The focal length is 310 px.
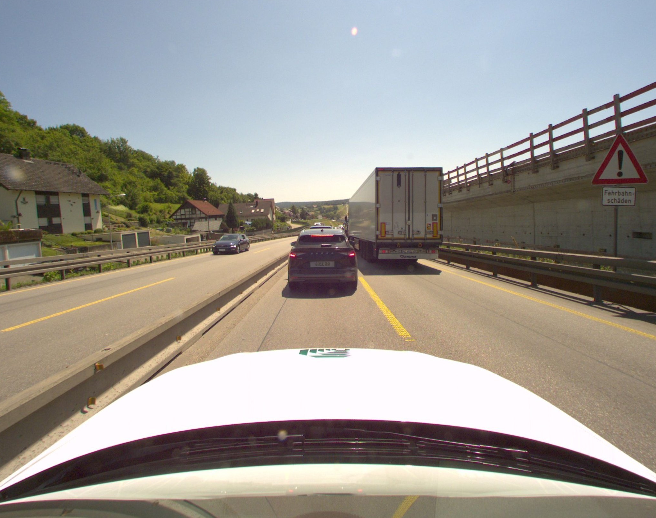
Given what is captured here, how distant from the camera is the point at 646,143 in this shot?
8.65 meters

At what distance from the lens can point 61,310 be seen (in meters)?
6.61

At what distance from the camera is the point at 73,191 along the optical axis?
134 feet

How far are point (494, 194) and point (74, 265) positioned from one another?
1964 cm

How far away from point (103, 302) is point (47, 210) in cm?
4388

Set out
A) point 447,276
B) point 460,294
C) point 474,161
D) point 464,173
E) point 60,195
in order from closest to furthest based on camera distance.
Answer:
1. point 460,294
2. point 447,276
3. point 474,161
4. point 464,173
5. point 60,195

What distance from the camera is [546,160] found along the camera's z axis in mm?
12553

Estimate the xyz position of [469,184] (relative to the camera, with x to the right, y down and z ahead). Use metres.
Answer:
(8.70, -4.55, 19.00)

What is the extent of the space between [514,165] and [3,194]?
49.7 metres

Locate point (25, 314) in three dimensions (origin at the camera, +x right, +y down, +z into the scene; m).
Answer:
(-6.23, 1.12, 6.39)

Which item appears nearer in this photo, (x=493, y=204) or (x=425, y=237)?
(x=425, y=237)

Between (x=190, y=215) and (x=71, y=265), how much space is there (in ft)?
226

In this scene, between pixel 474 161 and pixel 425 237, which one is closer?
pixel 425 237

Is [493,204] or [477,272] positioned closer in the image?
[477,272]

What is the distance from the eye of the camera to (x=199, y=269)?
44.1 feet

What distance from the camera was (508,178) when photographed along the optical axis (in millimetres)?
15109

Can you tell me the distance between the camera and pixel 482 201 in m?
18.6

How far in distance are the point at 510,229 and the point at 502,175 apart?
334 centimetres

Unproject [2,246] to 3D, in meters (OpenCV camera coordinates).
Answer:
(-28.72, -1.13, 26.75)

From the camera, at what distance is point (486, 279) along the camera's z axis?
31.7ft

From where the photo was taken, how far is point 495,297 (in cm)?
716

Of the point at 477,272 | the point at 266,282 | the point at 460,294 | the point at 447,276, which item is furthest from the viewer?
the point at 477,272

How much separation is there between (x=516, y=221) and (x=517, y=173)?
3210 mm
